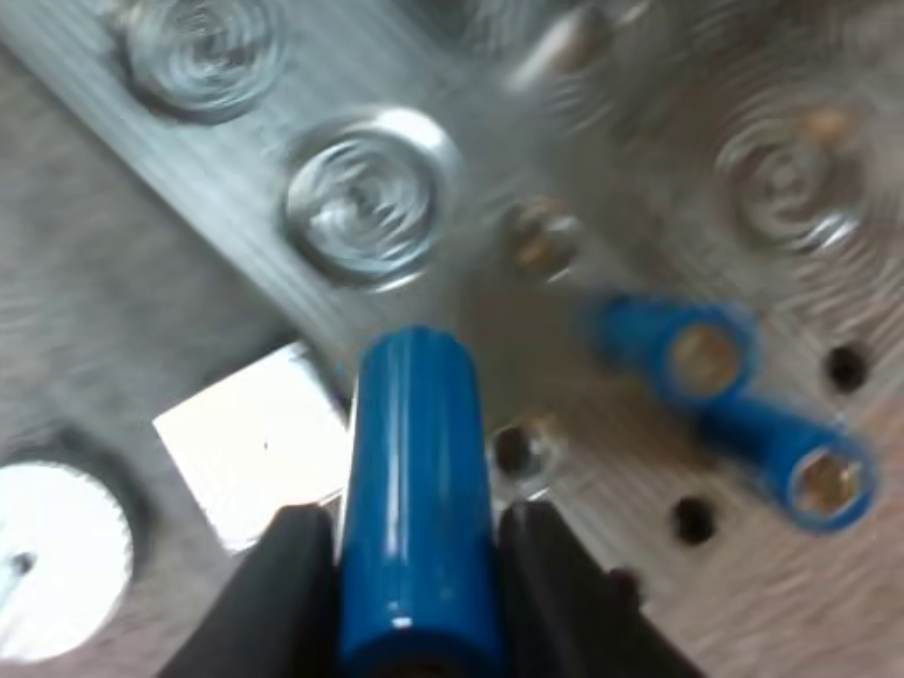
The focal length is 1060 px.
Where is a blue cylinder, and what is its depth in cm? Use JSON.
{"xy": [420, 598], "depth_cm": 9.5}
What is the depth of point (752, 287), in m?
0.233
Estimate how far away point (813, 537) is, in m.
0.293
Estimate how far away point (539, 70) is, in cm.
23.3
